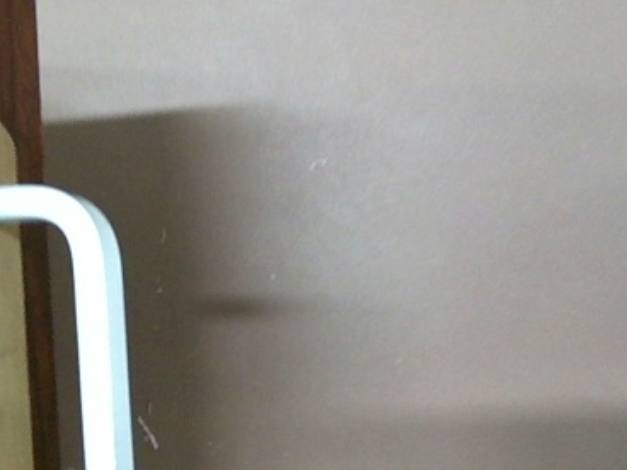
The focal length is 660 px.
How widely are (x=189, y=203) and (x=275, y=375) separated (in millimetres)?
89

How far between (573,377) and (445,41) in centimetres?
15.8

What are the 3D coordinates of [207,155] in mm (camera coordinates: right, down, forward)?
(-49, -36, 310)

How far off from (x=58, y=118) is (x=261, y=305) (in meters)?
0.13

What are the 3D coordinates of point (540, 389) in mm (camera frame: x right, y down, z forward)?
(100, 68, 281)

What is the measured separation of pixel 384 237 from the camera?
29.6 cm

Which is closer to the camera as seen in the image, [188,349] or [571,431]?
[571,431]

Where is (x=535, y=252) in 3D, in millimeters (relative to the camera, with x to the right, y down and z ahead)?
(97, 8, 284)

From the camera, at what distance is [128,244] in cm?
31.5

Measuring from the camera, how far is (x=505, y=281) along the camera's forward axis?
286 mm

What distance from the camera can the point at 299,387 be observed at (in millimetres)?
299

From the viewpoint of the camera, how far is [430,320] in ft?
0.95

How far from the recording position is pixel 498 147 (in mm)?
289

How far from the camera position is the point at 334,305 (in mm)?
298

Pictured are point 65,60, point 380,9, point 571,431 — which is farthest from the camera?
point 65,60

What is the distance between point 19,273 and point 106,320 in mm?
34

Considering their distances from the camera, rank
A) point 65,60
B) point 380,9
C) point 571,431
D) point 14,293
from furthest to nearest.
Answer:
point 65,60
point 380,9
point 571,431
point 14,293

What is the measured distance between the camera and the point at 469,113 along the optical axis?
0.956ft

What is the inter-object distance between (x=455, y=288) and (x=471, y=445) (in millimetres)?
70

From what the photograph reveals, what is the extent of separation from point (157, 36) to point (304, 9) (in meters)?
0.07

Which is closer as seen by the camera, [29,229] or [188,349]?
[29,229]

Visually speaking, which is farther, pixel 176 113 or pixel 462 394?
pixel 176 113

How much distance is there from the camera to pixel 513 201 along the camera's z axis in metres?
0.29
